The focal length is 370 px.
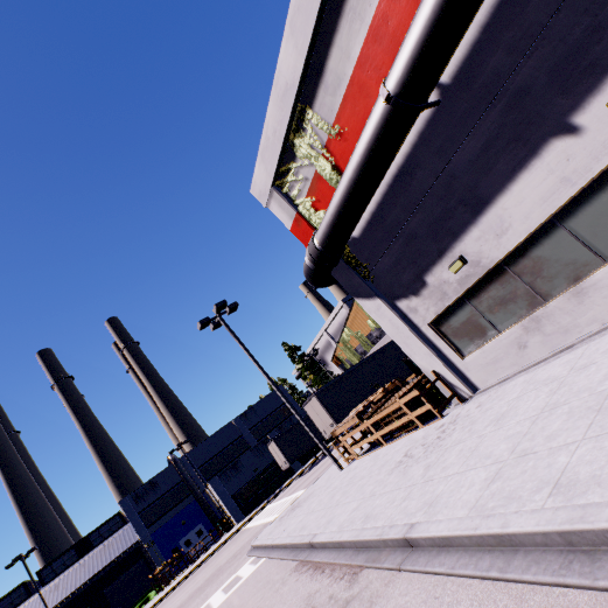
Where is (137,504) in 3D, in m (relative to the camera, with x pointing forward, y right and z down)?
(39.86, -19.08, 23.00)

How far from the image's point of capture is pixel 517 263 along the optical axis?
9500 mm

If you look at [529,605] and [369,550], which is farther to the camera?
[369,550]

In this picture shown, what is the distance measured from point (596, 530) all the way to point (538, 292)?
23.5ft

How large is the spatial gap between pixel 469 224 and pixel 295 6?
24.0ft

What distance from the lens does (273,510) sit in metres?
25.6

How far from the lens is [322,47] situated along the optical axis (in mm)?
10677

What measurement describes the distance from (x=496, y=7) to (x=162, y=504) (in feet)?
158

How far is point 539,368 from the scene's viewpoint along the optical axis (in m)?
8.84

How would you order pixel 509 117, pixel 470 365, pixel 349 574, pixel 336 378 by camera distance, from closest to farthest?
pixel 349 574 < pixel 509 117 < pixel 470 365 < pixel 336 378

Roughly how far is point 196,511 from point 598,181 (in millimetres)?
46564

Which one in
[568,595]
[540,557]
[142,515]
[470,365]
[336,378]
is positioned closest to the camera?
[568,595]

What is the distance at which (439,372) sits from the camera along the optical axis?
40.3 ft

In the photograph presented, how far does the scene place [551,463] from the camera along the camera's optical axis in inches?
189

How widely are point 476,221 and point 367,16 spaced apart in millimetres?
5504

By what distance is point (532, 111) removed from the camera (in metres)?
7.99

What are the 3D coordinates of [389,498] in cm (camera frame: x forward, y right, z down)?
(819, 189, 439)

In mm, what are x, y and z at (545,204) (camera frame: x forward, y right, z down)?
(8477, 5099, -2057)

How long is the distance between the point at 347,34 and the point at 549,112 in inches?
207

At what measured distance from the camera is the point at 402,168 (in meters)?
10.5

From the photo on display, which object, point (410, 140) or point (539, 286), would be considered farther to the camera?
point (410, 140)

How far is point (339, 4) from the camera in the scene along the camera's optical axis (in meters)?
9.87

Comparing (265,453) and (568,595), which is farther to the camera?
(265,453)
